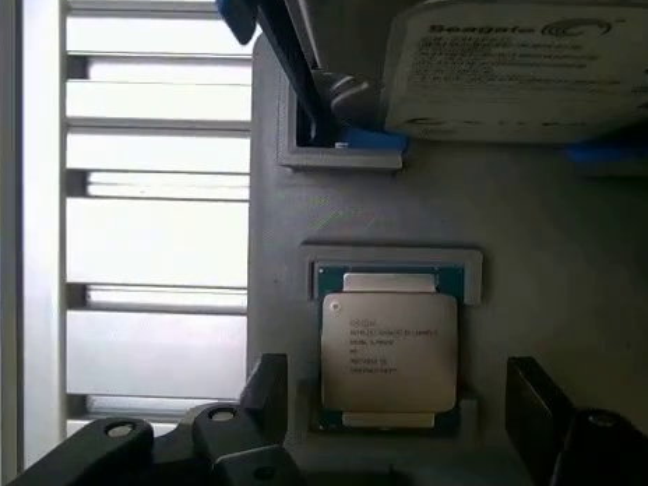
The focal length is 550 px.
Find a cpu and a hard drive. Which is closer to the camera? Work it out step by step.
Cpu: at (387, 351), depth ~ 16.8 cm
Hard drive: at (576, 66), depth ~ 8.4 cm
Compare the depths: 8.4 < 16.8
Closer: hard drive
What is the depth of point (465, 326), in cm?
18.1
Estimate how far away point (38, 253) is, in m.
0.192
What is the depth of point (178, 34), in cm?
18.6
